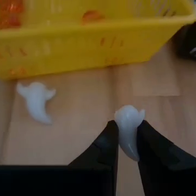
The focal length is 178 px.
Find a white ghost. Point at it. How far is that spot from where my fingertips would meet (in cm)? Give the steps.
Where the fingertips would meet: at (125, 128), depth: about 10.9 cm
White ghost: at (128, 131), depth: about 10.0 cm
Forward = object depth - fingertip depth = 10.0 - 10.9 = -0.9 cm
Right of the fingertips: about 0.1 cm
Down from the fingertips: about 0.0 cm
Straight-line distance = sqrt(forward^2 + right^2 + down^2) = sqrt((-0.9)^2 + 0.1^2 + 0.0^2) = 0.9 cm
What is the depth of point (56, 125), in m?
0.128
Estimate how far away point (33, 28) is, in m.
0.090
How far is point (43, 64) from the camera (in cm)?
12.6
